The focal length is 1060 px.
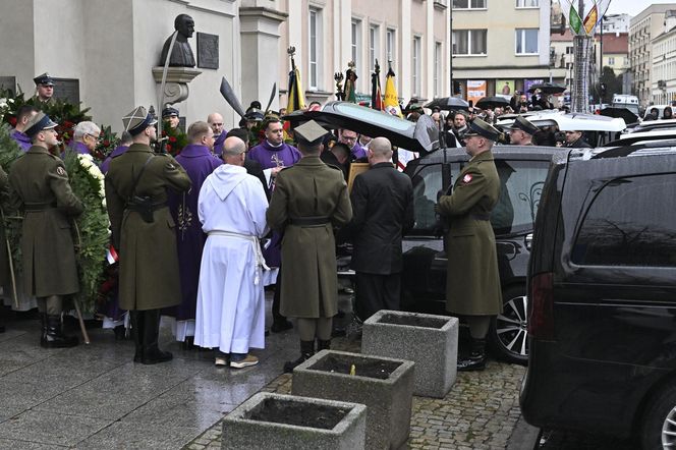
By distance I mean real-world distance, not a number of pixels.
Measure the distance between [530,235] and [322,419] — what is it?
11.9 feet

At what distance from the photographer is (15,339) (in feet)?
30.3

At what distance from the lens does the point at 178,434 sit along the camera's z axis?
6.61 meters

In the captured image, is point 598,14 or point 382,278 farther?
point 598,14

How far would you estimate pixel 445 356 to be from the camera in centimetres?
759

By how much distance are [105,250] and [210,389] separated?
191cm

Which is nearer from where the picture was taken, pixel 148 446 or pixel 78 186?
pixel 148 446

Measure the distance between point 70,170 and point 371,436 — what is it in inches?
159

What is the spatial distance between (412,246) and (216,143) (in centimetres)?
367

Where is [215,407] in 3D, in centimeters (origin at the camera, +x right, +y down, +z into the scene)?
(-84, 125, 723)

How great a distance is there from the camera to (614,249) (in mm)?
5738

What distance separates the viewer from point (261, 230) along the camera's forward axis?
830 cm

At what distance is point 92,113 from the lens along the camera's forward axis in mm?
14719

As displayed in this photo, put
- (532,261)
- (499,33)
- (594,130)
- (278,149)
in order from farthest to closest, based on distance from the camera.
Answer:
1. (499,33)
2. (594,130)
3. (278,149)
4. (532,261)

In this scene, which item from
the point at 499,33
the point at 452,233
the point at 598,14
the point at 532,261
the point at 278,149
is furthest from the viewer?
the point at 499,33

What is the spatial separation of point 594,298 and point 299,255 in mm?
2839

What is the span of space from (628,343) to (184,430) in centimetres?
281

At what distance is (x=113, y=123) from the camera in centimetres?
1456

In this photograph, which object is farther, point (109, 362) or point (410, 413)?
point (109, 362)

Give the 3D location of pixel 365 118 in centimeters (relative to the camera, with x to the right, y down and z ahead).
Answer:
(24, -93, 921)

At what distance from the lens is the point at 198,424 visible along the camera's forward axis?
22.4ft

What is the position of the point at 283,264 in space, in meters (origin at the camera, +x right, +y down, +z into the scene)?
(-0.42, 0.30, 8.10)

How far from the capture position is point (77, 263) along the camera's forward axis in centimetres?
900
